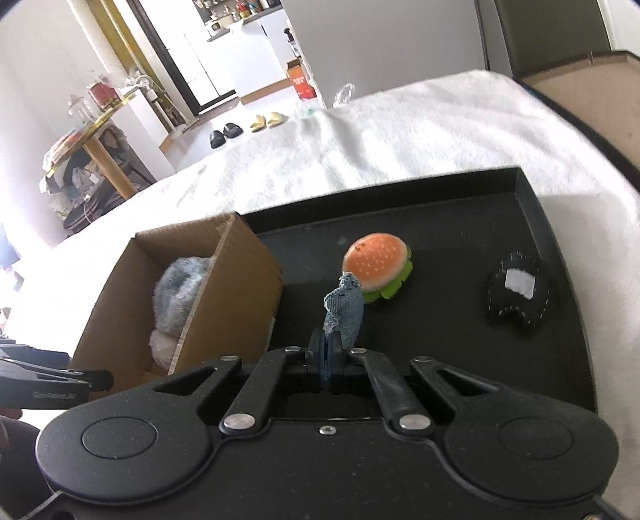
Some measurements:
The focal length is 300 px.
The camera is separated from the burger plush at column 378, row 267 by 8.2 inches.
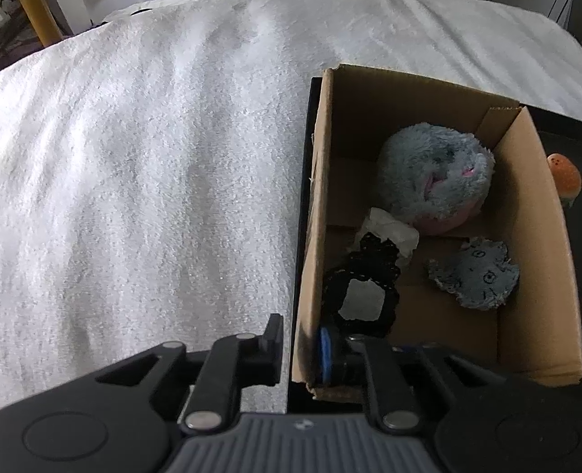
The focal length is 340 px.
The camera is separated from the white towel-covered bed at column 125, row 175 by 11.0 inches.
